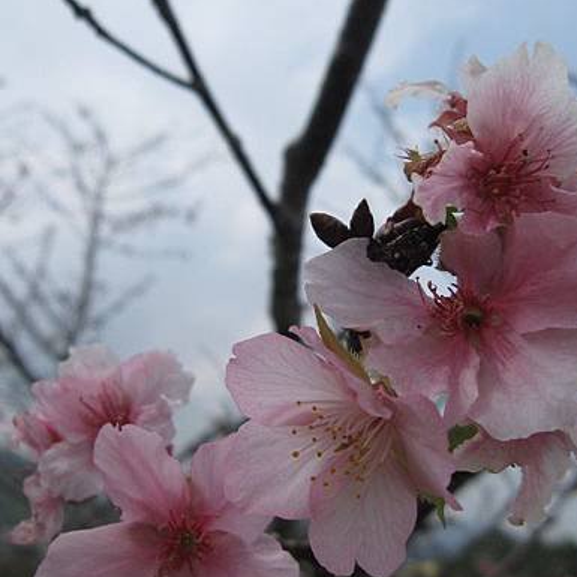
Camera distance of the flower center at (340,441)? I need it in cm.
16.8 cm.
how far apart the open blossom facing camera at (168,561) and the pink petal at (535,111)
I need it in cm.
8.1 cm.
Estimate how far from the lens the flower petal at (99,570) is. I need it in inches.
6.6 in.
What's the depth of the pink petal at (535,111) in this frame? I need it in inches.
6.4 in.
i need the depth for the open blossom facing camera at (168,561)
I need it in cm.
17.4 cm.
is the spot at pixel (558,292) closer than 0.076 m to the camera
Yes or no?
No.
